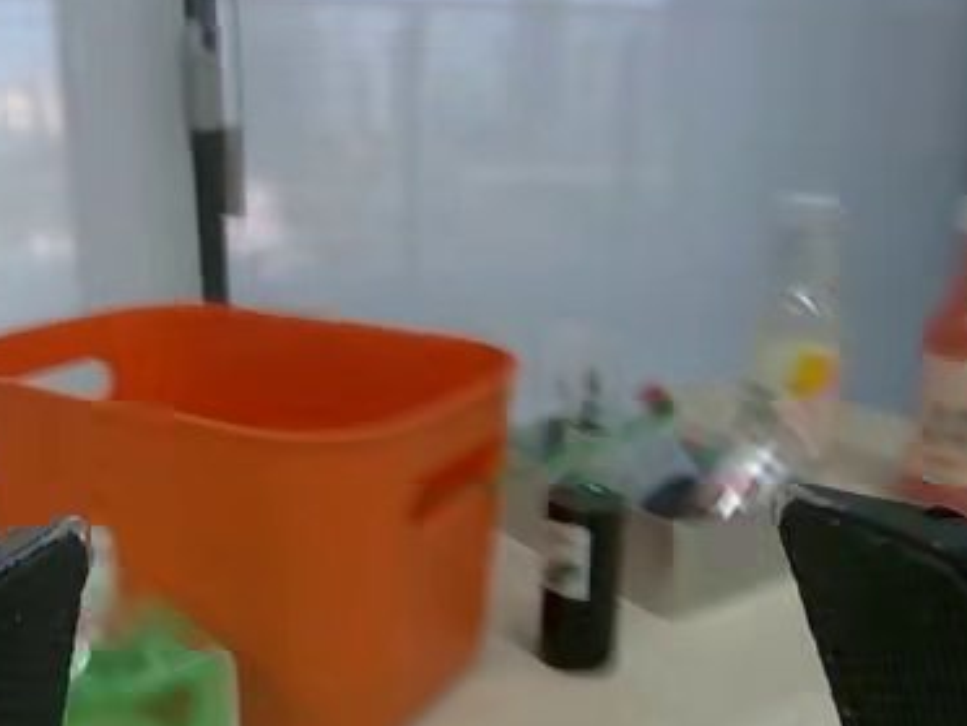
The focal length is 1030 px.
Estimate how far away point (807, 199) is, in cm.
65.8
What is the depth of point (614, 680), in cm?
47.3
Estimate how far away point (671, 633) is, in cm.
51.2
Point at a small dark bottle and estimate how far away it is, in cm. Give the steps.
Position in the image: (586, 513)
Opposite edges: (576, 669), (586, 482)
Size in the image = sqrt((586 - 576)**2 + (669 - 482)**2) = 187 px
True size ~ 8.8 cm
Distance from the camera = focal length * true size / size in the image = 1030 * 8.8 / 187 = 48.5 cm
